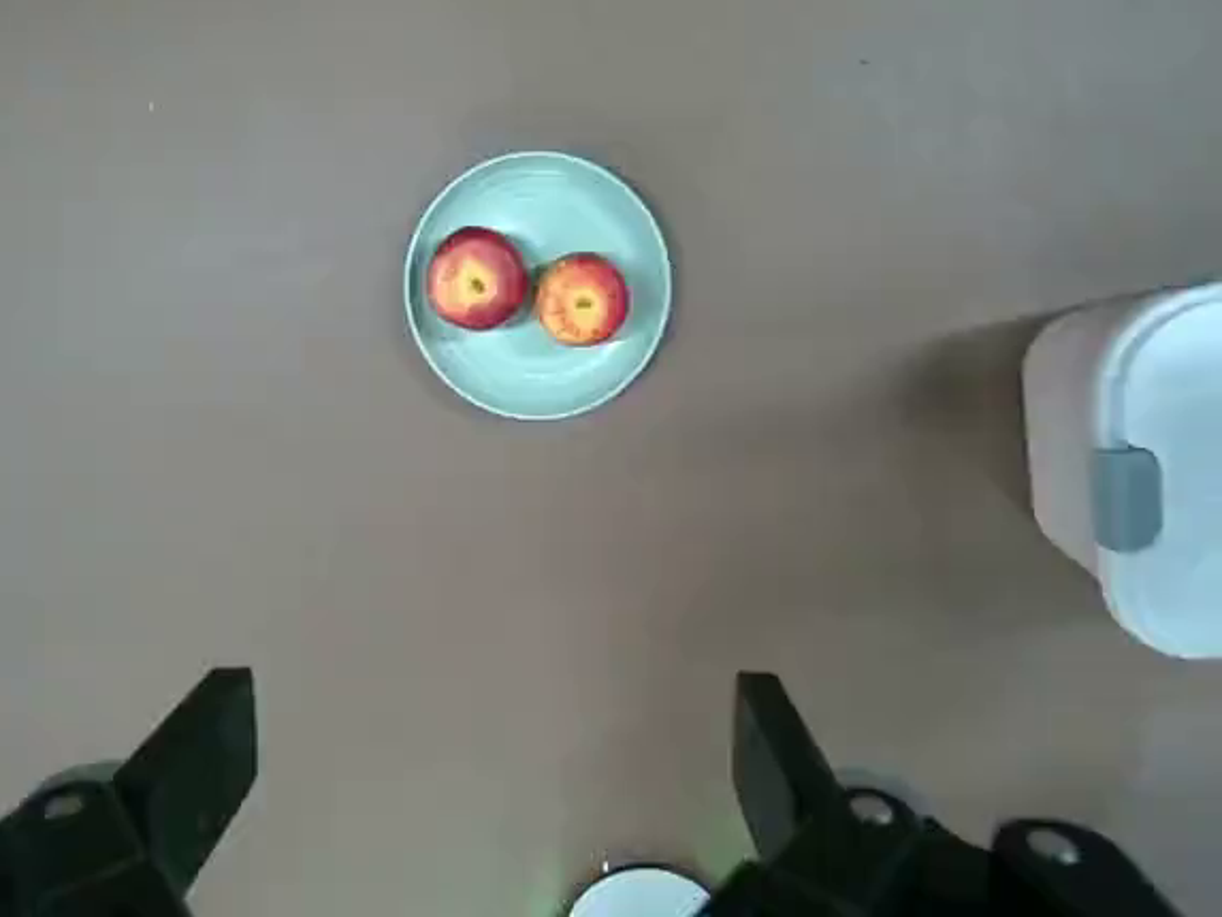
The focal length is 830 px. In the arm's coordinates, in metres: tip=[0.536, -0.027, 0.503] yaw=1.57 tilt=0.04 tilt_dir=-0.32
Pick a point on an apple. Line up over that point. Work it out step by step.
Apple: pixel (476, 276)
Going straight down, the gripper lands at: (552, 374)
Error right in the image ≈ -0.051 m
Error up in the image ≈ 0.077 m
Image right, in the arm's axes = (cos(yaw), sin(yaw)) = (cos(1.57), sin(1.57)) = (0.001, 1.000)
Image up, in the arm's axes = (-sin(yaw), cos(yaw)) = (-1.000, 0.001)
Move = error right × image right + error up × image up = -0.051 × (0.001, 1.000) + 0.077 × (-1.000, 0.001) = (-0.077, -0.051) m
New position = tip + move = (0.536, -0.027) + (-0.077, -0.051) = (0.459, -0.078) m
Length of the move = √((-0.077)² + (-0.051)²) = 0.092 m
Lined up before moving (within 0.02 m)? 0.092 ≥ 0.02, so no
